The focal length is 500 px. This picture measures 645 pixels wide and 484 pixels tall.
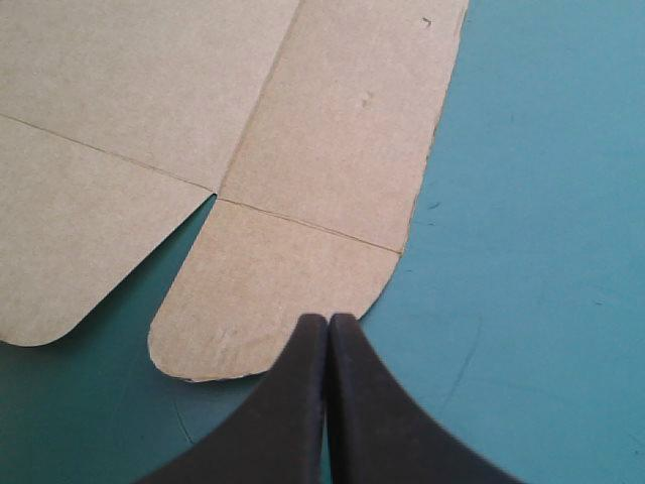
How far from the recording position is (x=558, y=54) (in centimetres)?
25.2

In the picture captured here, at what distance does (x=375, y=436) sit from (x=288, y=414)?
14 mm

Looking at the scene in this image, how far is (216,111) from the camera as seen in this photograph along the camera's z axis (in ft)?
0.830

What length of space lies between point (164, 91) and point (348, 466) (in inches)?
9.18

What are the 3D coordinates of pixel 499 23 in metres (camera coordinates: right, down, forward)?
(0.092, -0.101, 0.260)

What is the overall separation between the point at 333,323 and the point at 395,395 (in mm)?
30

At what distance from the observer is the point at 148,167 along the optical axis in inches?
9.57

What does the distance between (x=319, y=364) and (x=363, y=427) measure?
21 millimetres

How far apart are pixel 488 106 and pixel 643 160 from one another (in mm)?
71

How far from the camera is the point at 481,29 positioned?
0.848ft

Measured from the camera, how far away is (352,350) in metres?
0.098

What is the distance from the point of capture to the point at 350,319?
0.376 feet

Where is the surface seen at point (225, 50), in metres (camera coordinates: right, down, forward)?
(-0.052, -0.090, 0.268)

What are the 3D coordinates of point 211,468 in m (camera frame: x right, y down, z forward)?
(-0.013, 0.030, 0.061)

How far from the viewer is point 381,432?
0.072 metres

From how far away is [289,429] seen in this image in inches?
2.83

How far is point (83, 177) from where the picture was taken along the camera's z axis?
0.245 meters
